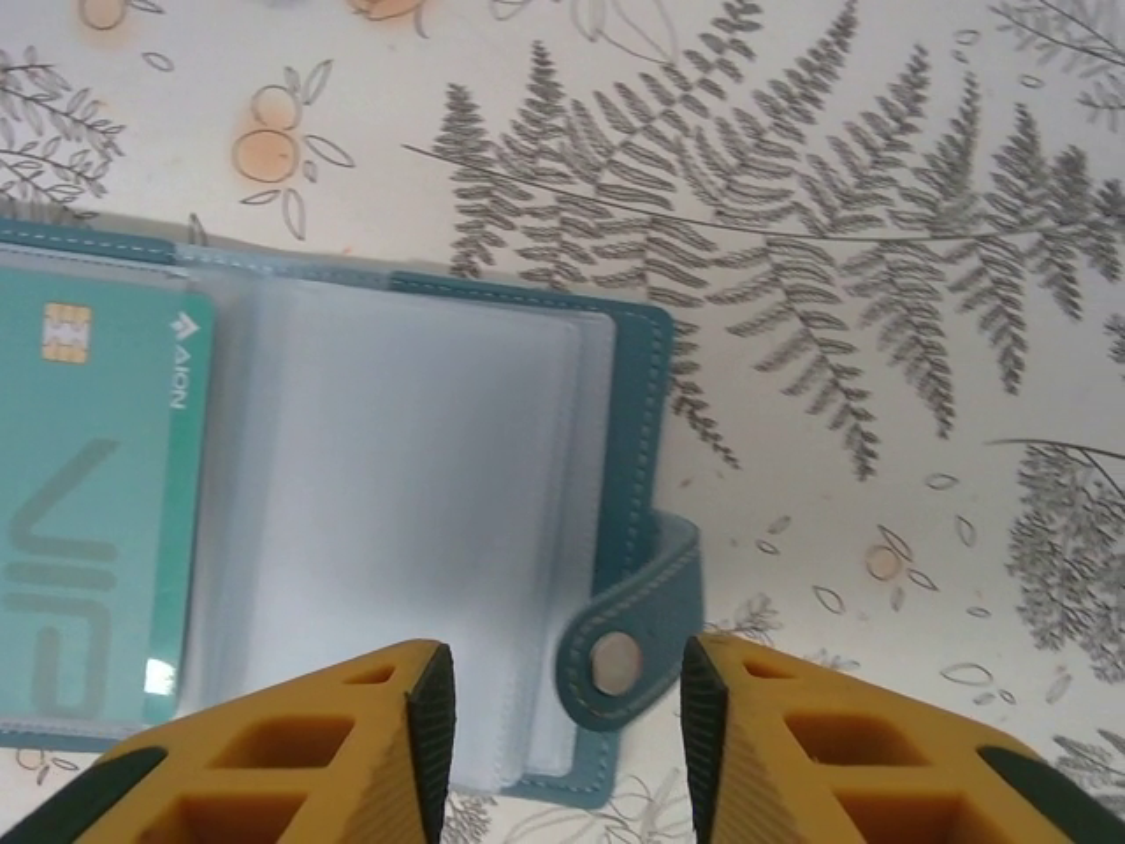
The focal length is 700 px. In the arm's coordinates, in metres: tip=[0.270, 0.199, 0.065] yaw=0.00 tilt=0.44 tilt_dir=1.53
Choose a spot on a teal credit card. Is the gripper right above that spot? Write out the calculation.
Teal credit card: pixel (88, 510)
Spot straight below the gripper: (567, 653)
Offset right in the picture ≈ -0.094 m
Offset up in the picture ≈ 0.017 m
Picture right, in the arm's axes = (cos(yaw), sin(yaw)) = (cos(0.00), sin(0.00)) = (1.000, 0.000)
Picture up, in the arm's axes = (-sin(yaw), cos(yaw)) = (0.000, 1.000)
Move = offset right × picture right + offset up × picture up = -0.094 × (1.000, 0.000) + 0.017 × (0.000, 1.000) = (-0.094, 0.017) m
Goal = tip + move = (0.270, 0.199) + (-0.094, 0.017) = (0.176, 0.216) m
Distance to move = √((-0.094)² + 0.017²) = 0.096 m
Lined up (within 0.02 m)? 0.096 ≥ 0.02, so no
